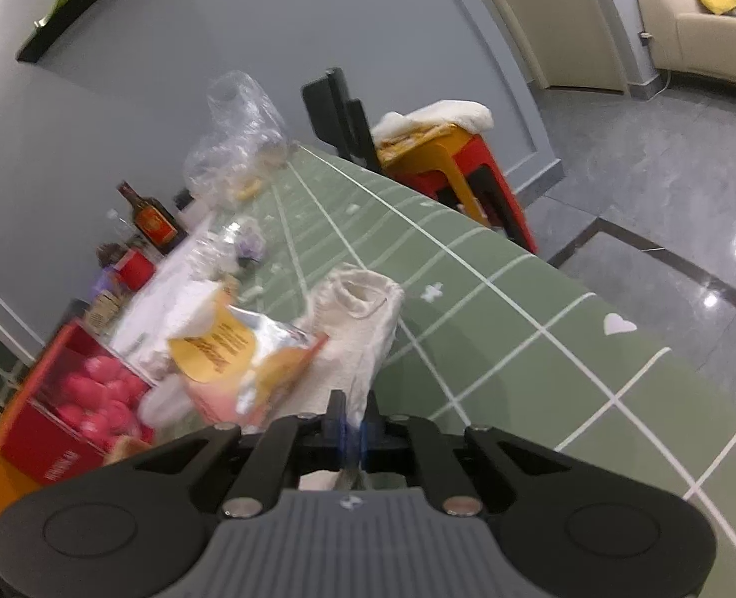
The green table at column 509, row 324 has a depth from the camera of 165 mm.
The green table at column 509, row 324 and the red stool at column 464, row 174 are 884 mm apart.
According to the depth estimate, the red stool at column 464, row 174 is 952 mm from the camera.
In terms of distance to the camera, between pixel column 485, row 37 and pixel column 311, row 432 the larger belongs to pixel column 485, row 37.
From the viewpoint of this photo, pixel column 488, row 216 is 1087 mm away.
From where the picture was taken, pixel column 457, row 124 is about 884 mm away.
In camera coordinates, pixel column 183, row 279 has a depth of 617 mm.
